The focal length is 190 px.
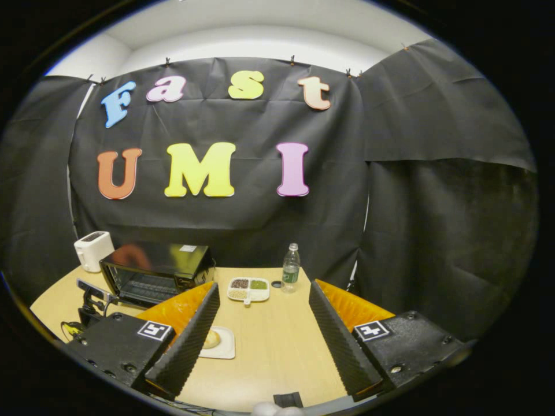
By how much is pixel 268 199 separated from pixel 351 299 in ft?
2.66

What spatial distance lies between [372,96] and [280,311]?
1288 mm

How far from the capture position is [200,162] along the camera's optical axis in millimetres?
838

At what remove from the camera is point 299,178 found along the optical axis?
917 mm

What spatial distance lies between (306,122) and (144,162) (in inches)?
35.25

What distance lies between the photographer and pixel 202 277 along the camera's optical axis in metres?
0.50

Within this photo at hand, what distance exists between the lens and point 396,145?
0.71m

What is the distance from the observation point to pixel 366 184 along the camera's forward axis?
3.071ft

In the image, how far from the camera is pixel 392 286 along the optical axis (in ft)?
2.31

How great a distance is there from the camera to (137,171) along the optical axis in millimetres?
740

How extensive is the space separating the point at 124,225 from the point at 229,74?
115.5 cm

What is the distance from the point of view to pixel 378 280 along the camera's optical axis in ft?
2.62

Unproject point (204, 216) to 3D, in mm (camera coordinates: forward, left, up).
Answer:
(855, 357, -46)

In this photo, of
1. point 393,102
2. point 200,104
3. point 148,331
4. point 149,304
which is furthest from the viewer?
point 200,104

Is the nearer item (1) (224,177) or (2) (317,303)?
(2) (317,303)

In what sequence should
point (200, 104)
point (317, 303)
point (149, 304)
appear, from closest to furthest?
1. point (317, 303)
2. point (149, 304)
3. point (200, 104)

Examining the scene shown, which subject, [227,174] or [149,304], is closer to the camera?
[149,304]

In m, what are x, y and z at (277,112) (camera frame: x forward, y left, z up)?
(0.868, -0.012, 0.581)

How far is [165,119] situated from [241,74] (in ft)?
1.76

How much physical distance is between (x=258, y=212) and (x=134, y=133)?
34.21 inches

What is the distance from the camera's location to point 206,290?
0.396ft

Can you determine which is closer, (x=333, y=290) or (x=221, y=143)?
(x=333, y=290)

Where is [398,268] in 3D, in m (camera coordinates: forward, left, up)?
(0.696, -0.582, -0.321)
